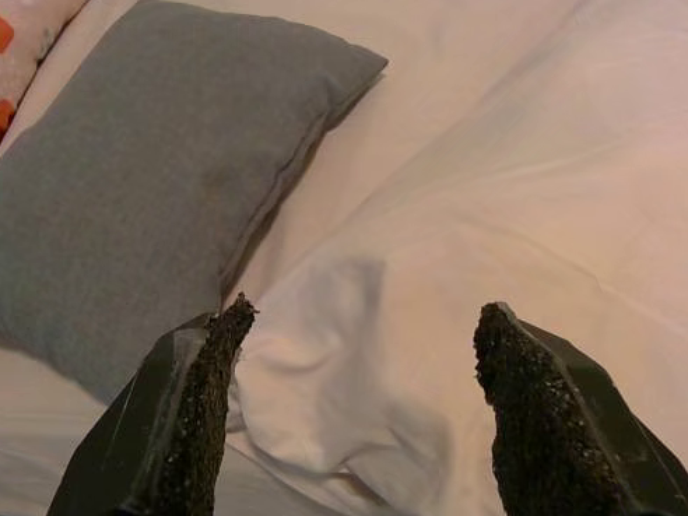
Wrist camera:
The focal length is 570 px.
[request] Could you work out the distance between the spot at x=547, y=487 and the spot at x=543, y=48 in inches? Reply in plain English.
[reply] Straight line: 13.9 inches.
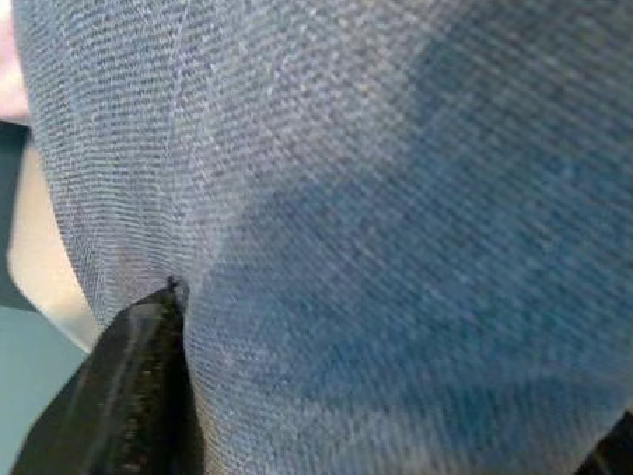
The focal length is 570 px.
[request] Could you work out the distance between the grey pillow near x=356, y=163 and the spot at x=284, y=365 in inches? Reply in plain English.
[reply] Straight line: 0.9 inches.
